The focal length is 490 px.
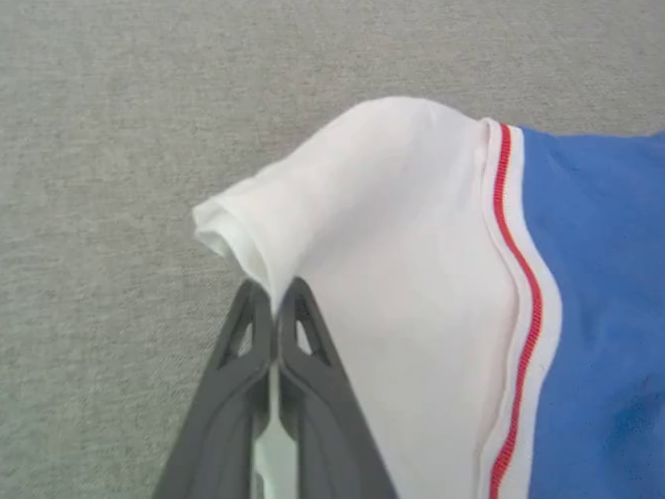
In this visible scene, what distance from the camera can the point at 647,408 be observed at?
0.540 feet

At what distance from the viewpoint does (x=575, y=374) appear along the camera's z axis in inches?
6.46

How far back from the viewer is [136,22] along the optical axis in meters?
0.204

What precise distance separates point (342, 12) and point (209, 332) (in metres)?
0.176

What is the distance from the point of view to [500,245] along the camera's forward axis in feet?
0.580

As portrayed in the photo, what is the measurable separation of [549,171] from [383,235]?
0.259 feet

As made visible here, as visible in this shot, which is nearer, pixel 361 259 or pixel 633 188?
pixel 361 259

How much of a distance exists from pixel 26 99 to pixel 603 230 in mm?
221

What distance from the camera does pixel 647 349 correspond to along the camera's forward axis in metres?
0.173

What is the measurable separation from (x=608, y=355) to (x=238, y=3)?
21.1 centimetres

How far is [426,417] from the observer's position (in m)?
0.149

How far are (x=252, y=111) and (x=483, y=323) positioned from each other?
0.380 feet

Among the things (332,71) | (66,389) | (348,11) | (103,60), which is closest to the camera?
(66,389)

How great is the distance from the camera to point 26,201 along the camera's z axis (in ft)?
0.504

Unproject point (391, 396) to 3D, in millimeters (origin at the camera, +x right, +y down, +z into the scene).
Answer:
(17, 43, 149)

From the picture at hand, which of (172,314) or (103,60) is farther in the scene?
(103,60)

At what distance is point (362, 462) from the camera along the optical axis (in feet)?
0.211

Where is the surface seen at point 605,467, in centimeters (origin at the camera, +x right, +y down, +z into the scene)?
(8.0, 6.4, 15.3)

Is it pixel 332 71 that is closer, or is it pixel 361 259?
pixel 361 259

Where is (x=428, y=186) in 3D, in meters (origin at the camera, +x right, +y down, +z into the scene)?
(0.033, -0.022, 0.173)

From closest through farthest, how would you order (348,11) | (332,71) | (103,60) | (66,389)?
1. (66,389)
2. (103,60)
3. (332,71)
4. (348,11)

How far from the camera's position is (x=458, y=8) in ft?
0.873

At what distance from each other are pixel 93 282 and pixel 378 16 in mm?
188
